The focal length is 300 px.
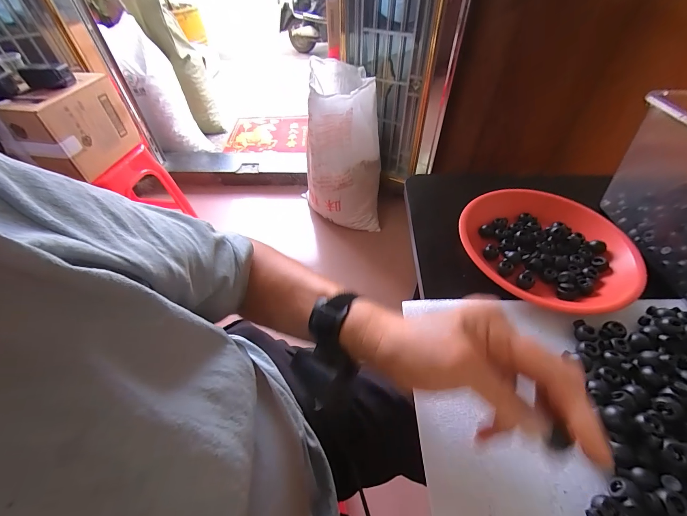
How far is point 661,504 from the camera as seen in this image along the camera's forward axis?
0.196m

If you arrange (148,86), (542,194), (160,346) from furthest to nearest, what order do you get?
1. (148,86)
2. (542,194)
3. (160,346)

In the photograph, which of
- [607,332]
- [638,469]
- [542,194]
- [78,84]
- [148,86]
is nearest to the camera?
[638,469]

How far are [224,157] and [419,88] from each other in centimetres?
119.1

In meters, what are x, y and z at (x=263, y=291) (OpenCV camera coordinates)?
(-0.089, 0.038, 0.334)

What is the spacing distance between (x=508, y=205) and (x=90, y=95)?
1200mm

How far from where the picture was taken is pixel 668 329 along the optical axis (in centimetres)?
27.8

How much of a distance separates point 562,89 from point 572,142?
239mm

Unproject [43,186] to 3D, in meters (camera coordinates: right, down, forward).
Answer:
(-0.181, -0.043, 0.182)

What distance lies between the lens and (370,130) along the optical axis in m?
1.201

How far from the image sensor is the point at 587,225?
1.253ft

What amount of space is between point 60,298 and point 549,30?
1.639 m

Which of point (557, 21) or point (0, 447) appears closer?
point (0, 447)

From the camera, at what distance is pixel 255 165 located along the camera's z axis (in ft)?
5.716

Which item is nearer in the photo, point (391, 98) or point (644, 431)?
point (644, 431)

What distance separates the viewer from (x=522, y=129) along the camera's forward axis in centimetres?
149.9

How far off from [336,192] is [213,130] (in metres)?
1.292

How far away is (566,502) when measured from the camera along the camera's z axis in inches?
8.46

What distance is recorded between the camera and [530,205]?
16.12 inches

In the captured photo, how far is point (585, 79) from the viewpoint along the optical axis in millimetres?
1233

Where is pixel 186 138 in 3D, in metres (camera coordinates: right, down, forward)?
(-0.952, -0.726, 1.829)

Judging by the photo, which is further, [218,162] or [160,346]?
[218,162]

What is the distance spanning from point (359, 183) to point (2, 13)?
60.52 inches
